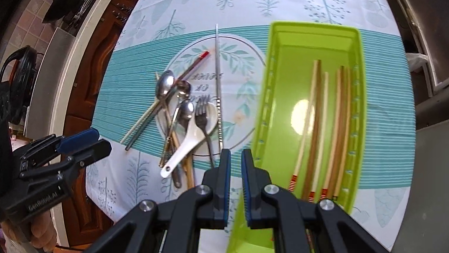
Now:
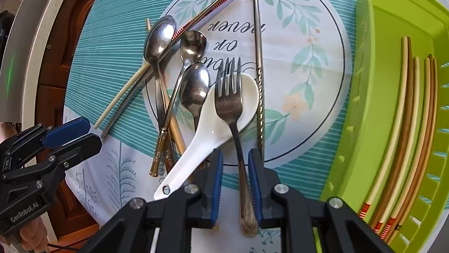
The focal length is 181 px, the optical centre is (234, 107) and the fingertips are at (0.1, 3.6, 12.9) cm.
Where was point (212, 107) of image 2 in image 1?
[194, 122]
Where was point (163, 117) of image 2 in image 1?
[167, 131]
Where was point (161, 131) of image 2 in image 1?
[166, 139]
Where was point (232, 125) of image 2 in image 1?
[204, 131]
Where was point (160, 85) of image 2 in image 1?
[166, 113]
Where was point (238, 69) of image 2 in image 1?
[207, 101]
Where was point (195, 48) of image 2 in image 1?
[184, 90]
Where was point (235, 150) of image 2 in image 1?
[207, 145]
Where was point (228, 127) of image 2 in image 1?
[203, 132]
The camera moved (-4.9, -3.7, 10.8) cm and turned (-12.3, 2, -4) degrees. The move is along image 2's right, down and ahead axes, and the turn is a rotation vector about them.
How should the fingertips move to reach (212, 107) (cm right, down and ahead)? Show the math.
In image 1: (194, 122)
Lens distortion: small
Corrected for the turn = (194, 122) rotated by (12.3, -2, 4) degrees = (187, 80)
Parallax in y = 80 - 107 = -27 px
Pixels from centre = 80 - 107 = -27 px
Depth = (focal length · move down - pixels from centre · move ahead) / parallax = (181 · (-3.7) - (-27) · 10.8) / (-27) = (-669.7 - (-291.6)) / (-27) = -378.1 / (-27) = 14.0 cm
Right of the camera = (x - centre x) · depth / focal length = (212 - 234) · 14.0 / 181 = -1.7 cm
Down from the camera = (y - centre y) · depth / focal length = (107 - 107) · 14.0 / 181 = 0.0 cm
Offset = (right, down, depth) - fingertips = (-1.7, 0.0, 14.0) - (0.1, 3.6, 12.9) = (-1.8, -3.6, 1.1) cm
Is that point where the fingertips would close? no
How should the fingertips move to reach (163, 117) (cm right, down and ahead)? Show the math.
In image 1: (167, 131)
Lens distortion: small
Corrected for the turn = (167, 131) rotated by (12.3, -2, 4) degrees = (160, 87)
Parallax in y = 87 - 117 = -30 px
Pixels from centre = 87 - 107 = -20 px
Depth = (focal length · move down - pixels from centre · move ahead) / parallax = (181 · (-3.7) - (-20) · 10.8) / (-30) = (-669.7 - (-216)) / (-30) = -453.7 / (-30) = 15.1 cm
Right of the camera ≈ -6.3 cm
Down from the camera ≈ 0.9 cm
Offset = (right, down, depth) - fingertips = (-6.3, 0.9, 15.1) - (0.1, 3.6, 12.9) = (-6.4, -2.7, 2.2) cm
Is that point where the fingertips would close? no
